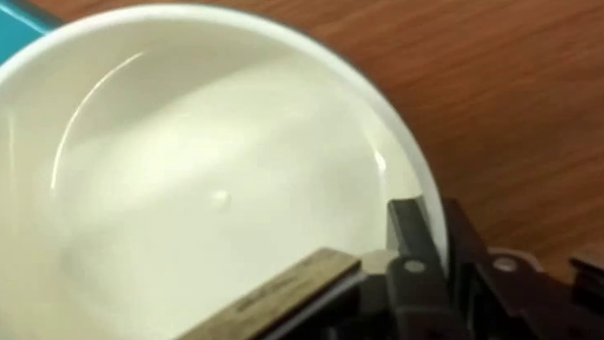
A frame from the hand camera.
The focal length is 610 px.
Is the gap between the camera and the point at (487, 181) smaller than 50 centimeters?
yes

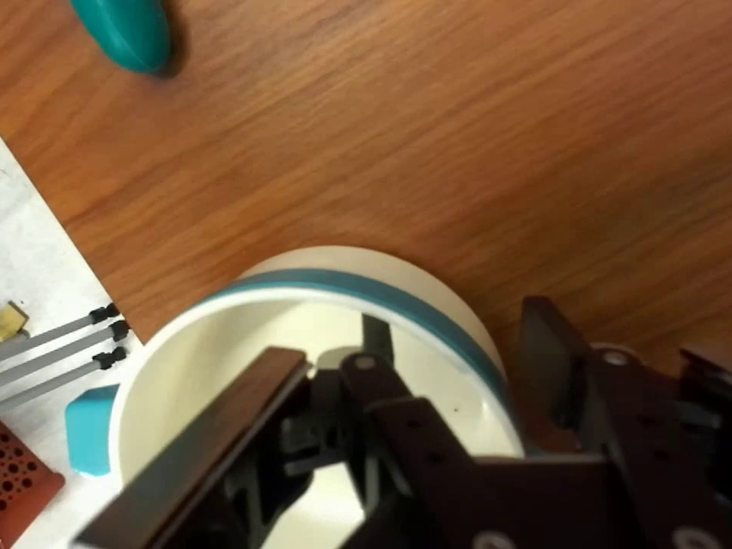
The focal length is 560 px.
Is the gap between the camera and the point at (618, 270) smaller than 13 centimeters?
no

